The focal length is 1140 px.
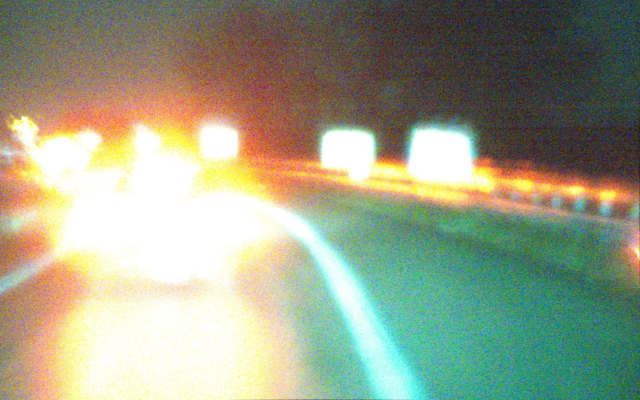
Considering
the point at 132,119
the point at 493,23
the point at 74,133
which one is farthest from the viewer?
the point at 74,133

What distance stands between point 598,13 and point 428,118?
979 cm

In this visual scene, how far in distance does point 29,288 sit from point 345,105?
90.7 ft

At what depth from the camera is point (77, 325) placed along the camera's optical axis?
10687 millimetres

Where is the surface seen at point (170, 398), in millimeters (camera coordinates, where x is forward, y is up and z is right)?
(7444, -1314, -958)

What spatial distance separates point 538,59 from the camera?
121 ft

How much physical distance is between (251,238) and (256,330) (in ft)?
7.71

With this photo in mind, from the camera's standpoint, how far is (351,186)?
4061 centimetres

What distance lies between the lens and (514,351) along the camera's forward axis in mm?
9310

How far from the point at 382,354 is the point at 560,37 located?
30.7 metres

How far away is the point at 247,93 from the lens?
55.5 meters

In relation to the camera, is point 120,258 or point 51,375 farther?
point 120,258

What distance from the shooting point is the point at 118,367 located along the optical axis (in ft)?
28.4

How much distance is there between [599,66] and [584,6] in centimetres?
223

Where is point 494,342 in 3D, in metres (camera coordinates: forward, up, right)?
(9.74, -1.24, 1.51)

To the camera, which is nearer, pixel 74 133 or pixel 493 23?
pixel 493 23

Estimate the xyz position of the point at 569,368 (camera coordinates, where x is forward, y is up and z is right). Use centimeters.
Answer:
(873, -131, 192)

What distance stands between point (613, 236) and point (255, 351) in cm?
973

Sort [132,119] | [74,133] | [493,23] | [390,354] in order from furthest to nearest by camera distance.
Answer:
[74,133], [132,119], [493,23], [390,354]

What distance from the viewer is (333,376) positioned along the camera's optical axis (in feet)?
27.1

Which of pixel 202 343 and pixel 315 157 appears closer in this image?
pixel 202 343

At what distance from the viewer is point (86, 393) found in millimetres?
7642

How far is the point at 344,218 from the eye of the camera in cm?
4067
